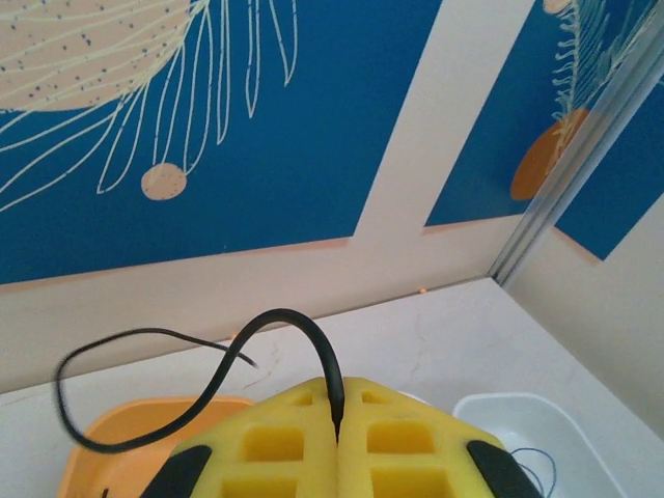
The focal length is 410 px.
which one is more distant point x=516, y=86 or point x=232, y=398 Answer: point x=516, y=86
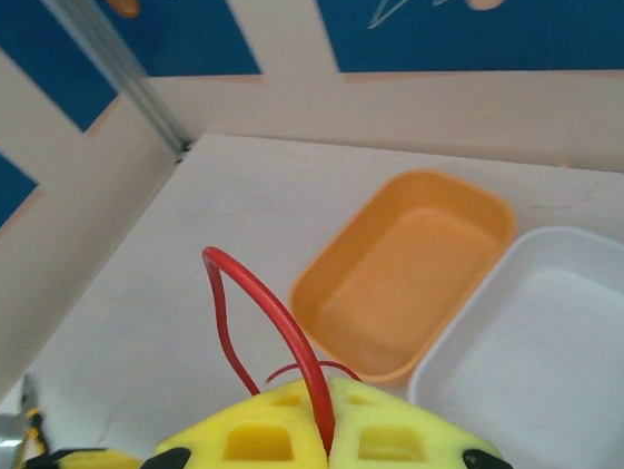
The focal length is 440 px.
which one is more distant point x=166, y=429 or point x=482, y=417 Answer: point x=166, y=429
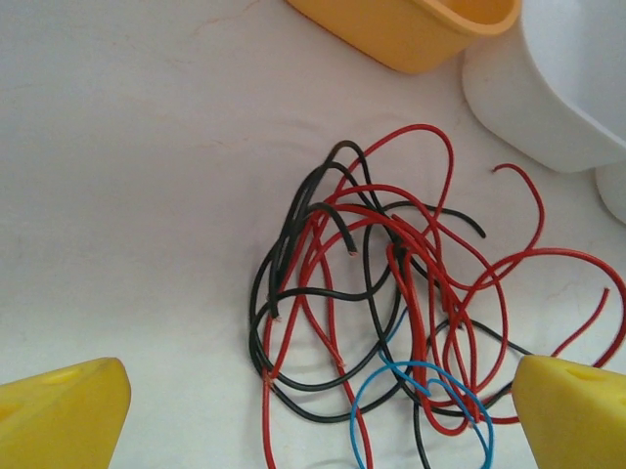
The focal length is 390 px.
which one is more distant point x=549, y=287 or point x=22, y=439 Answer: point x=549, y=287
